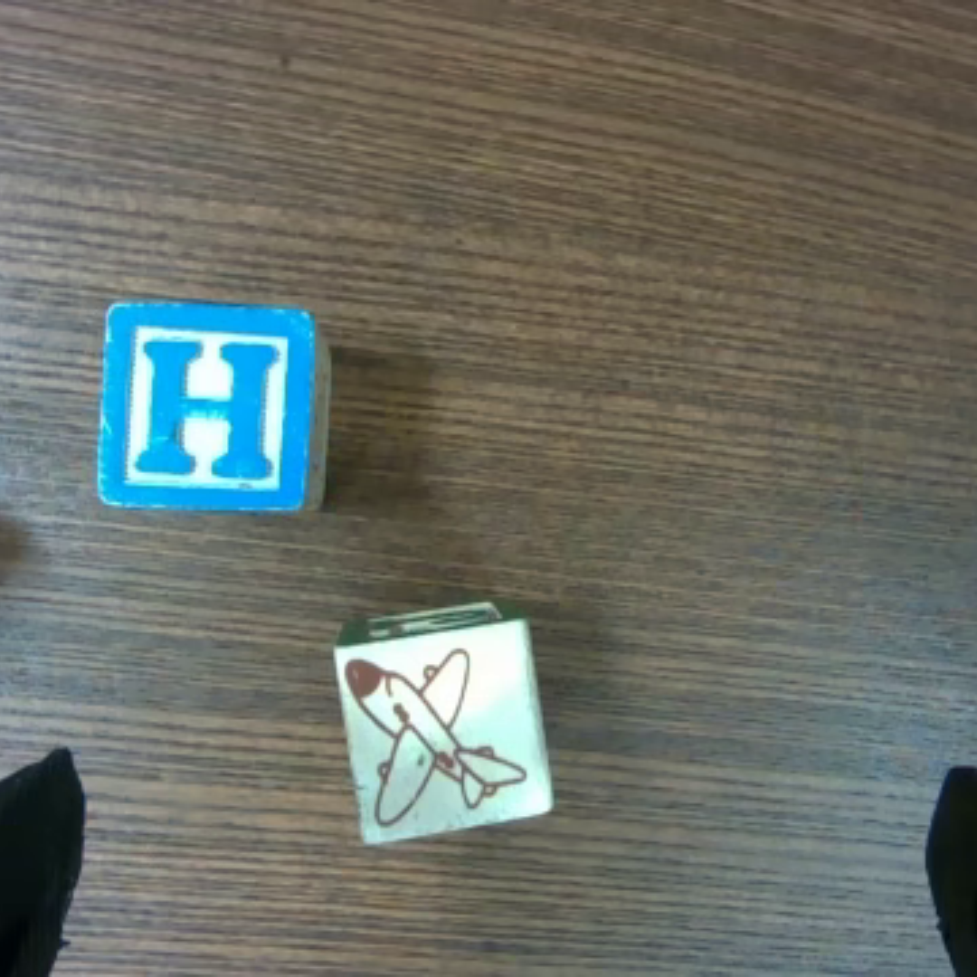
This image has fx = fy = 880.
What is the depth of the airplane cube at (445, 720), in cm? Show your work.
Actual span ≈ 2.9 cm
Opposite edges: (344, 736), (537, 706)
Apparent span = sqrt((537 - 344)^2 + (736 - 706)^2) = 195 px
Depth = focal length * actual span / apparent span = 880 * 2.9 / 195 = 13.1 cm
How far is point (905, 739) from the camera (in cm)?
17.4
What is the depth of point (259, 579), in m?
0.160
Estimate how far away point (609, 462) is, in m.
0.168
